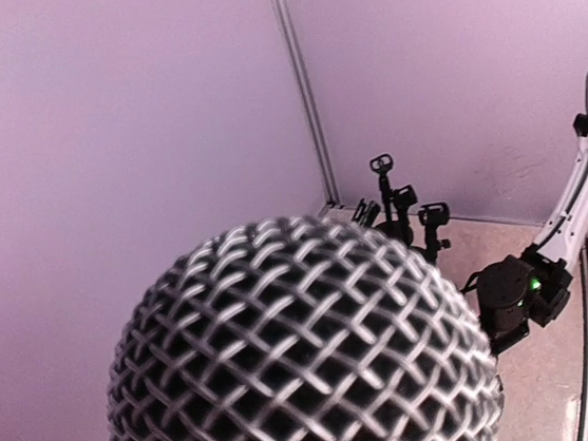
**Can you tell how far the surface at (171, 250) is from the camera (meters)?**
About 0.663 m

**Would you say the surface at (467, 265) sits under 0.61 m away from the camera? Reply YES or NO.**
NO

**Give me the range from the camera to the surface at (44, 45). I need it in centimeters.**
About 41.3 cm

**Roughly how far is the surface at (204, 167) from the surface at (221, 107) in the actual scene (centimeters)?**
About 13.4 cm

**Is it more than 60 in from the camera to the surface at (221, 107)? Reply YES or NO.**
NO

